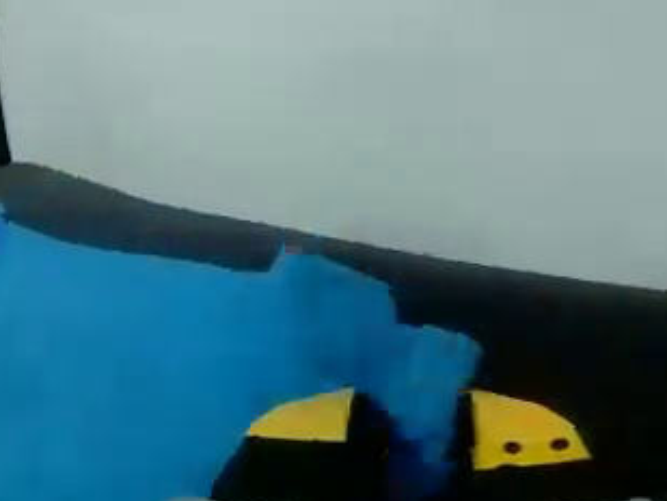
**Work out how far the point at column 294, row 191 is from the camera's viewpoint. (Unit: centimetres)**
approx. 28.7 cm

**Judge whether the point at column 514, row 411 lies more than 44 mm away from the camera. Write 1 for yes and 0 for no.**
1

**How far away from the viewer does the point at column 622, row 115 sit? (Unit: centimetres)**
approx. 15.6 cm

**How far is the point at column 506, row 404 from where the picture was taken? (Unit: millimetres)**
approx. 99 mm

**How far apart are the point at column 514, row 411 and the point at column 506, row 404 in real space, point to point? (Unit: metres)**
approx. 0.004 m

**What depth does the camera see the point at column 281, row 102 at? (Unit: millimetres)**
approx. 265 mm

